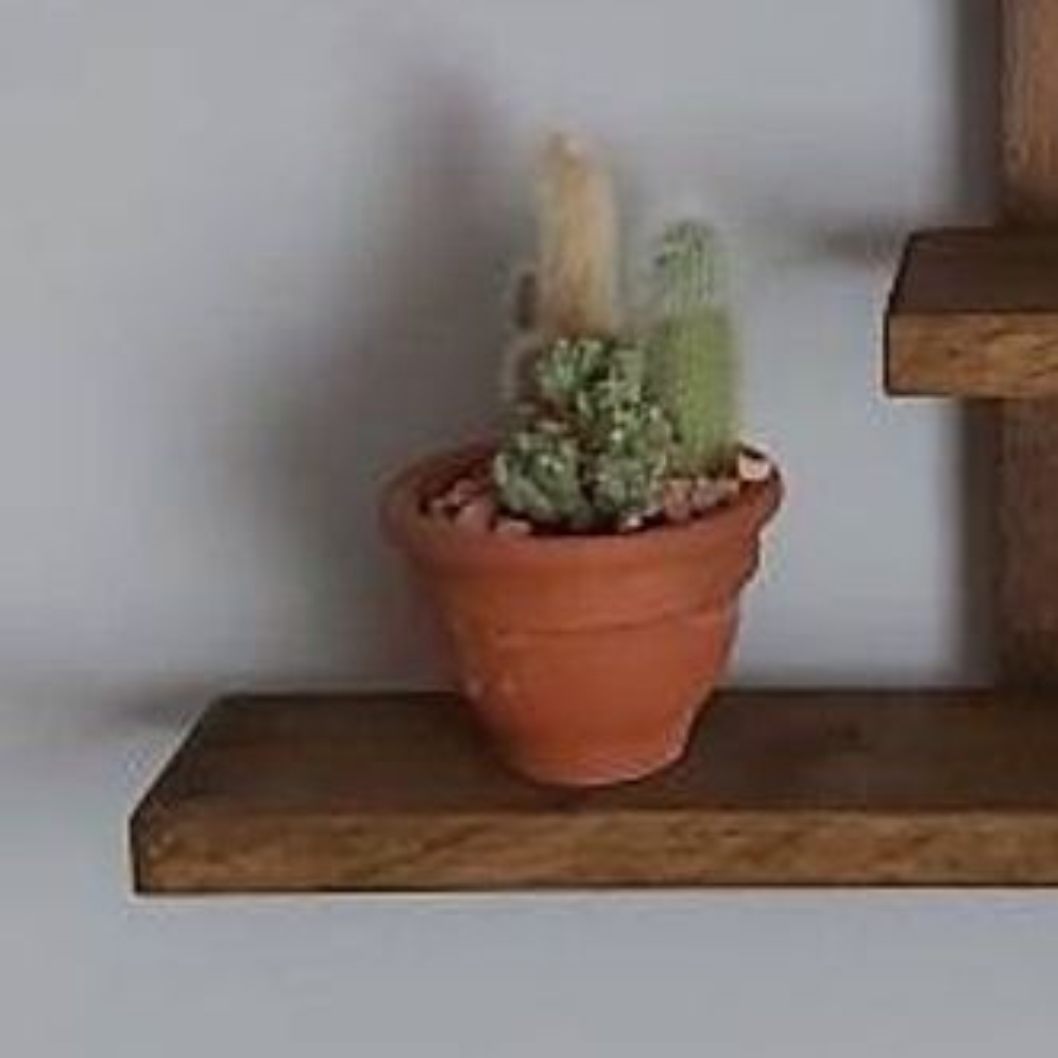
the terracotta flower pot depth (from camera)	1.72m
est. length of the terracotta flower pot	0.10m
